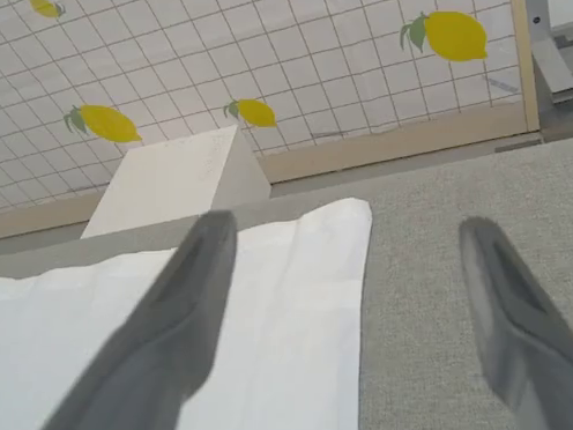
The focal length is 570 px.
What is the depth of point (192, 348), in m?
0.084
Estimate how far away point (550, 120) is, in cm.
89.6
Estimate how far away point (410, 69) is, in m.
0.849
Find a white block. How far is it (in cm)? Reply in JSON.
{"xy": [181, 177], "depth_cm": 88.8}
